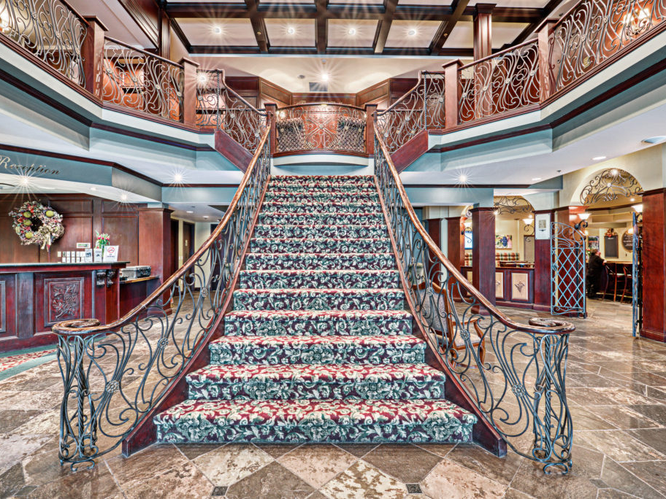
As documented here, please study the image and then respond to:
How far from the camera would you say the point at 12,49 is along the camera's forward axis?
2907 mm

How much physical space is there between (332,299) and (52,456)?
7.38ft

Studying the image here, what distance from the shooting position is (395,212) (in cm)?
379

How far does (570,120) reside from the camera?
428 cm

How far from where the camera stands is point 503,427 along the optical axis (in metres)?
2.29

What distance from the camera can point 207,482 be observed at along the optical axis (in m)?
1.70

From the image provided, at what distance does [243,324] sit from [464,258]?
8.26m

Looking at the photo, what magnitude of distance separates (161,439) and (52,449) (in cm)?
71

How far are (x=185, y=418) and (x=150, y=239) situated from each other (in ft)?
19.3

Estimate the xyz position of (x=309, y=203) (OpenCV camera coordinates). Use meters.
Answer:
(-0.36, -0.70, 4.66)

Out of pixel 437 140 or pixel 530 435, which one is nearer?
pixel 530 435

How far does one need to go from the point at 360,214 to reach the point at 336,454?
121 inches

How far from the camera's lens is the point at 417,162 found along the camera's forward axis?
19.6 feet

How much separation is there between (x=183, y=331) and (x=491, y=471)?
191 inches

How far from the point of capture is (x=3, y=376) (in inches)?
128

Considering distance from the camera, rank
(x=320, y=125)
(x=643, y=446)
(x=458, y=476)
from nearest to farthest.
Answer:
1. (x=458, y=476)
2. (x=643, y=446)
3. (x=320, y=125)

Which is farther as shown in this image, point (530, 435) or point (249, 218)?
point (249, 218)

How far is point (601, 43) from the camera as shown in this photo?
3590mm

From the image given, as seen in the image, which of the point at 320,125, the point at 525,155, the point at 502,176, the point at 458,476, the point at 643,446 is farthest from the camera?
the point at 320,125

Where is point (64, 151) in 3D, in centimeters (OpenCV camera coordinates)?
(-388, -142, 429)

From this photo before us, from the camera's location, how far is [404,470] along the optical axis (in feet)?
5.97

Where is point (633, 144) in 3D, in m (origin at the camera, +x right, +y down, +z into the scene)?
(4.09, -1.44, 4.24)
